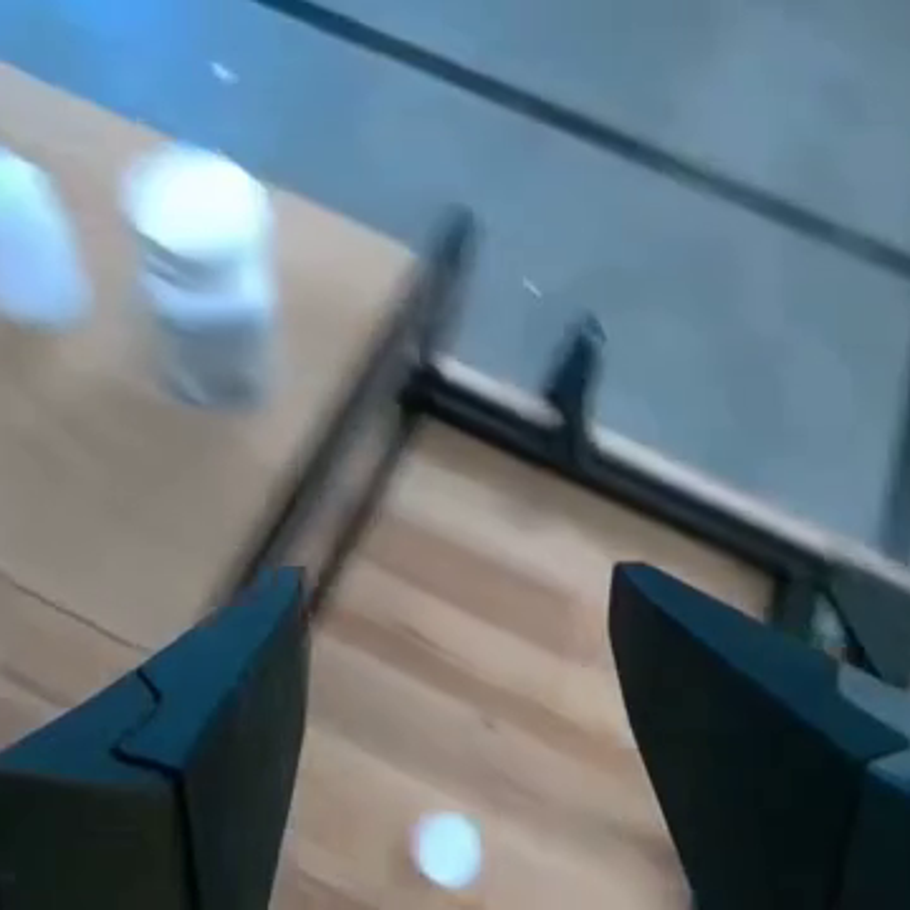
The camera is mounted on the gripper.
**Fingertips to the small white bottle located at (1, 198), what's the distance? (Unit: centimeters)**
23.3 centimeters

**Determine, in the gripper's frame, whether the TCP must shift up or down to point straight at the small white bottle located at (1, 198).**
up

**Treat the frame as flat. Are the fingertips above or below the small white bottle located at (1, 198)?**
below

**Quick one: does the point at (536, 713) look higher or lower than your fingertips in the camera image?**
lower

